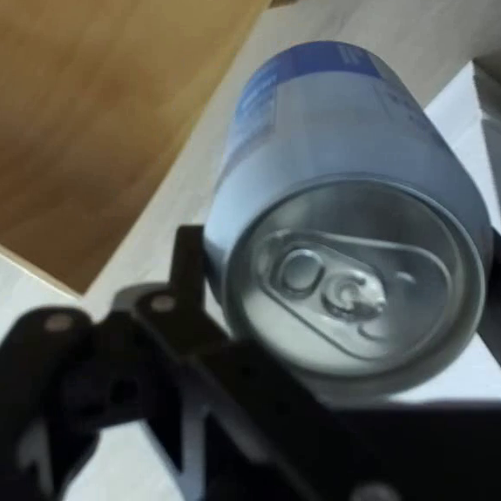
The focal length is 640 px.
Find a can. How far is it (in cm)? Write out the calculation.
Position in the image: (338, 127)
Edge pixels: (224, 312), (448, 146)
Size in the image = sqrt((448 - 224)^2 + (312 - 146)^2) = 279 px
Physical size ≈ 6.4 cm
Distance = focal length * physical size / size in the image = 640 * 6.4 / 279 = 14.7 cm
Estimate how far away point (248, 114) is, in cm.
17.8
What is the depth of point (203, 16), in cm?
45.4
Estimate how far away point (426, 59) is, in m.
1.085
